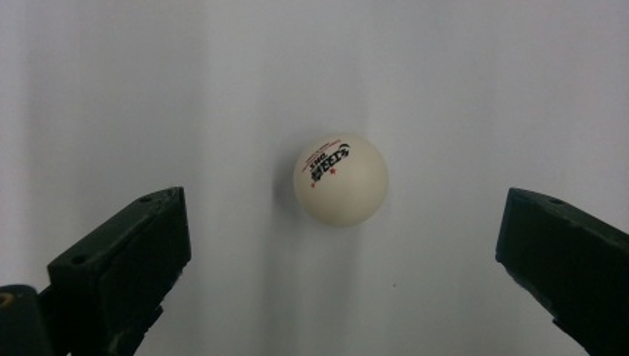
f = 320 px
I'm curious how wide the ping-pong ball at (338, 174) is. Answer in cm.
About 3.8 cm, judging by the image.
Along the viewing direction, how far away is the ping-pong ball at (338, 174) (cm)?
Somewhere near 12.2 cm.
